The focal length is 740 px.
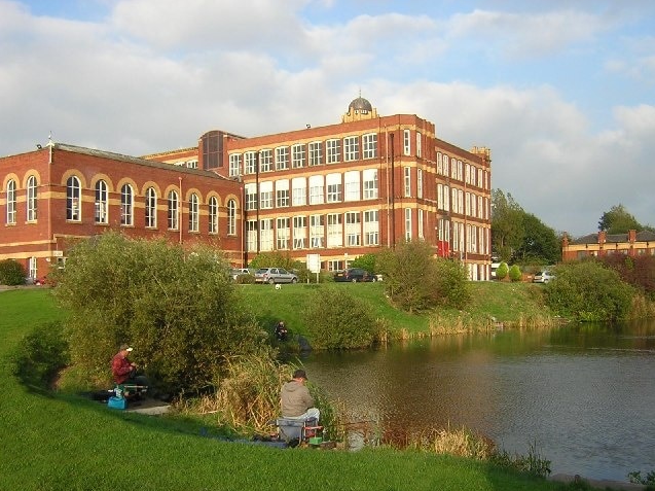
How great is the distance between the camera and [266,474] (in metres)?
10.5

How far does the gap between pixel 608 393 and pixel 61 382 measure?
58.8 ft

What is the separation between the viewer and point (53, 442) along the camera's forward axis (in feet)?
39.0

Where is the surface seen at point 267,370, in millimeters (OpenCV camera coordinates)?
(-1639, 3419, 20202)

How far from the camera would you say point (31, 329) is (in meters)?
26.6

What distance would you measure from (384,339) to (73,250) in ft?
77.4

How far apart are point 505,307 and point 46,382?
144ft

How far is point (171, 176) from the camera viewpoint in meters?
64.1

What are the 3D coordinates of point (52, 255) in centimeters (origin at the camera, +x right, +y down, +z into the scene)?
(-1981, 74, 5308)

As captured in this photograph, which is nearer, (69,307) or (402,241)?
(69,307)

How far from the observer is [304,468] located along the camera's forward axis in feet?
35.6

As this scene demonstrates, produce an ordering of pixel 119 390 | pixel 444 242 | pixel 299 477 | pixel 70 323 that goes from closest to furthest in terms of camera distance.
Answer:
pixel 299 477
pixel 119 390
pixel 70 323
pixel 444 242

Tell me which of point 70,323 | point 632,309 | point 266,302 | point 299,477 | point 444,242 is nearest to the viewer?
point 299,477

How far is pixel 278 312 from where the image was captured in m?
42.6

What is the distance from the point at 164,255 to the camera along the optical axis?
2307 centimetres

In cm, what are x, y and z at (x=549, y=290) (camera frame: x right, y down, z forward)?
(1899, 387, 6283)

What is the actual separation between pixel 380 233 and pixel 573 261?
1871cm

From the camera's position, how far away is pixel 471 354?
3724 cm

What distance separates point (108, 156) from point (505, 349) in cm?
3547

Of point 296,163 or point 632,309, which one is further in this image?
point 296,163

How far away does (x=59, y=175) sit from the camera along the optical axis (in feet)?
178

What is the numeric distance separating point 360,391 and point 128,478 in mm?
15970

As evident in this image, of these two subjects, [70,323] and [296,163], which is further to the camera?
[296,163]
